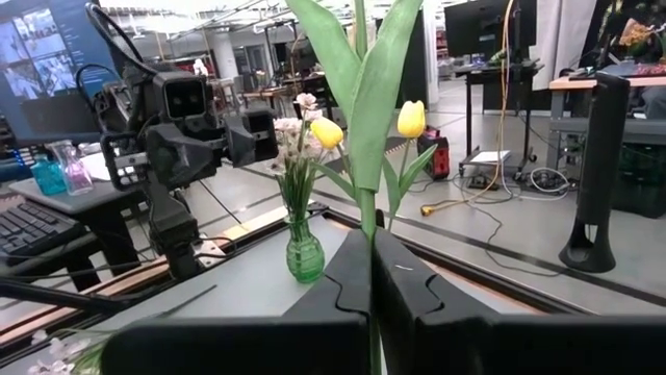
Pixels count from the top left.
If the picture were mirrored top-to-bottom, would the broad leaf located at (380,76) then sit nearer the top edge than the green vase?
no
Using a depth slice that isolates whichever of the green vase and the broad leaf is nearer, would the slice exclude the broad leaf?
no
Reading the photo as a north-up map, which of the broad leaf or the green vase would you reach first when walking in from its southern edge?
the green vase
